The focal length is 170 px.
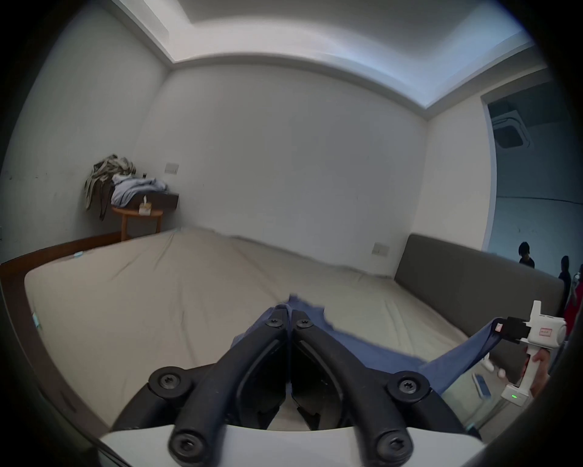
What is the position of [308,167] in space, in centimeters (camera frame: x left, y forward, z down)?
(-14.7, 141.0, -57.2)

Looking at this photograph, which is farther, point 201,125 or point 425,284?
point 201,125

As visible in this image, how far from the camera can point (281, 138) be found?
137.3cm

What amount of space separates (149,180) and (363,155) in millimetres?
1830

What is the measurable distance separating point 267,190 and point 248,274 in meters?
0.826

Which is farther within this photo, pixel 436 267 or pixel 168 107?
pixel 168 107

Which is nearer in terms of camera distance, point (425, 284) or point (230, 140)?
point (425, 284)

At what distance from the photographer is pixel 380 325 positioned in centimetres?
64.5

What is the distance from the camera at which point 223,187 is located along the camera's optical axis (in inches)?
56.61

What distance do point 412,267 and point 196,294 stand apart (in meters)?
1.580

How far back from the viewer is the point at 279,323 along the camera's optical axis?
0.287ft

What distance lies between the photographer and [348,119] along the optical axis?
1.333 m

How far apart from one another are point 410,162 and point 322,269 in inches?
54.45

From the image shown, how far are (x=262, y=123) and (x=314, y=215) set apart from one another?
965 mm

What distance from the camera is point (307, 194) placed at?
144.3 cm

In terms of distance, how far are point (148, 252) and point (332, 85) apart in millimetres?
2038

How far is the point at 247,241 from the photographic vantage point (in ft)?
4.828

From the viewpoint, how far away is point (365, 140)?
53.51 inches

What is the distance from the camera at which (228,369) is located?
50 mm

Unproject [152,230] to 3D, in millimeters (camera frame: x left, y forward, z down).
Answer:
(1166, 1141, -39)

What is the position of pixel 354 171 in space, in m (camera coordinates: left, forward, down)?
(-0.553, 1.405, -0.558)
